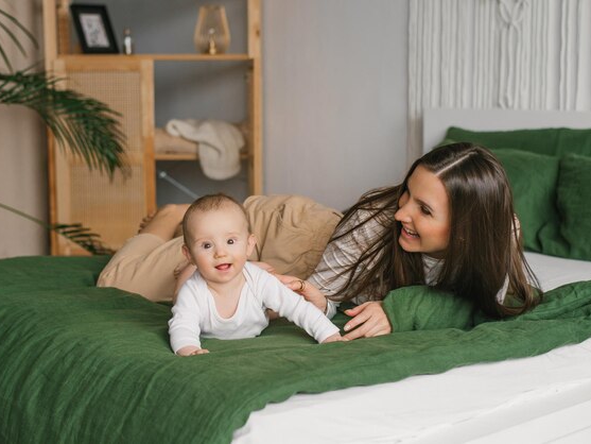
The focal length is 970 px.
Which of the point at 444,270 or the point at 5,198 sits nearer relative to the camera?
the point at 444,270

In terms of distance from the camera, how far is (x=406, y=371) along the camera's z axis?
1.61 meters

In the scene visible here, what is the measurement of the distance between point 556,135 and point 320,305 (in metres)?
1.55

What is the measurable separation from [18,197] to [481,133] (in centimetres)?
232

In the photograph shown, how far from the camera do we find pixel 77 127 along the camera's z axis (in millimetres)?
4355

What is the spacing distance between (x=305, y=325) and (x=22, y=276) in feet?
3.15

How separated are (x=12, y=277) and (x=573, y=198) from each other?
1.66 meters

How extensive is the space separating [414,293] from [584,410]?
42 centimetres

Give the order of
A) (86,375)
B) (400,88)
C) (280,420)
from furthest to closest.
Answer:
(400,88)
(86,375)
(280,420)

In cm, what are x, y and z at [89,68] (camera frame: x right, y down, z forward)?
(-102, -76, 480)

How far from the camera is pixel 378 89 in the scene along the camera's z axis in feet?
15.0

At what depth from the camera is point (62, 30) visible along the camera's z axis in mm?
4930

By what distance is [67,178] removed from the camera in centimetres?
484

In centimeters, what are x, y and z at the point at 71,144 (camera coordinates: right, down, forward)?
(-92, -32, 399)

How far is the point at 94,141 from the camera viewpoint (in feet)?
13.9

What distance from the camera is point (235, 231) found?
1.87 metres

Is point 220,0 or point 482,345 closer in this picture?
point 482,345

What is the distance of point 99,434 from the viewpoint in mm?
1573

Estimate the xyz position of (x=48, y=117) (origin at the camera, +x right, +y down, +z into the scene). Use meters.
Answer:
(-1.04, -0.44, 4.07)

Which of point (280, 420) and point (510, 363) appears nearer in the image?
point (280, 420)

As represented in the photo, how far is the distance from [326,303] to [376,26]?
270 centimetres

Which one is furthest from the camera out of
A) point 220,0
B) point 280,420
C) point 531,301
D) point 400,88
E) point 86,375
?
point 220,0

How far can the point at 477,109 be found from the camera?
3.78 metres
